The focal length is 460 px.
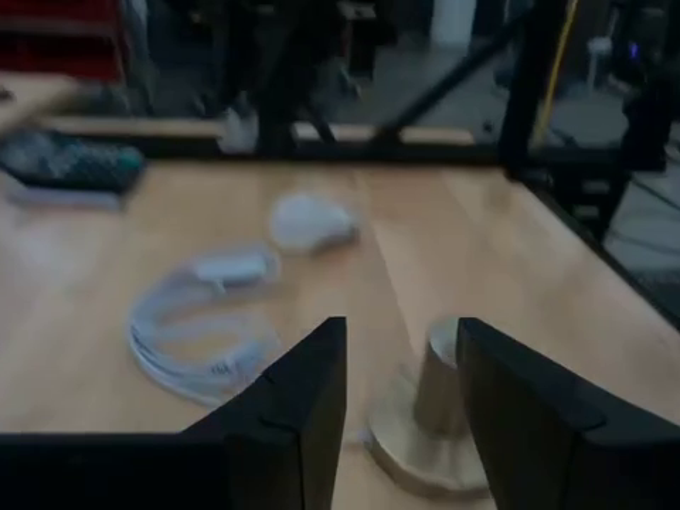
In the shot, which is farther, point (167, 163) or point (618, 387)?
point (167, 163)

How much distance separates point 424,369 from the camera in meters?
0.27

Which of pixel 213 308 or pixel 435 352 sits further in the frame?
pixel 213 308

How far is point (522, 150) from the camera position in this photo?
699 mm

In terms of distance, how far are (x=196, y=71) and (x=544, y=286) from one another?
3182 mm

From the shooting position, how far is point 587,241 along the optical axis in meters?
0.54

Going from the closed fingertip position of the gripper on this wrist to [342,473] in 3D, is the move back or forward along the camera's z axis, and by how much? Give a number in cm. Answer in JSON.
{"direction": "forward", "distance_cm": 16.4}

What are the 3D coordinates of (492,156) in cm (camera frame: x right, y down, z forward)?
(24.3, -15.7, 72.1)

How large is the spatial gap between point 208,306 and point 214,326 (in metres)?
0.03

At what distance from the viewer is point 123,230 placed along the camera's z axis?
497mm

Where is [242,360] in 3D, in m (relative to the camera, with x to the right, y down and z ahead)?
(-0.070, 0.076, 0.334)

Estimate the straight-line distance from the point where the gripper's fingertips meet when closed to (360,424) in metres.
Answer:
0.22

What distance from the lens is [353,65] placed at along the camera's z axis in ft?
1.16

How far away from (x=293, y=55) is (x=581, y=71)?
358.2cm

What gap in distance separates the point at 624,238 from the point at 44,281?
2.37m

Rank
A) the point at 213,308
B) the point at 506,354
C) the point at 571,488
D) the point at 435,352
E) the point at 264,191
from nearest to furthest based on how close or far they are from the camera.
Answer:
the point at 571,488, the point at 506,354, the point at 435,352, the point at 213,308, the point at 264,191

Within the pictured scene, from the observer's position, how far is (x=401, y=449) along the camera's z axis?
0.27 meters

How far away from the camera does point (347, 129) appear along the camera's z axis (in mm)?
790

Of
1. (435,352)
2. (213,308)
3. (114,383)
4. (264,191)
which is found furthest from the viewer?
(264,191)

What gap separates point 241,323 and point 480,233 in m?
0.31

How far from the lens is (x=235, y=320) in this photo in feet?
1.26

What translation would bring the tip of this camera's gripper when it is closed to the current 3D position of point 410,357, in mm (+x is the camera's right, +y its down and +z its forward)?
(41, 61, 252)

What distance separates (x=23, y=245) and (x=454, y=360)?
435 mm

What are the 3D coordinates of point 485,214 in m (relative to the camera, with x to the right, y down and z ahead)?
(0.189, -0.052, 0.588)

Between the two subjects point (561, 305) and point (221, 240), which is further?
point (221, 240)

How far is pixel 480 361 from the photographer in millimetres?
89

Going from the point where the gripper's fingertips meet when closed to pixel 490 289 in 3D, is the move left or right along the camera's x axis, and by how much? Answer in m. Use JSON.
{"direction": "right", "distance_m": 0.133}
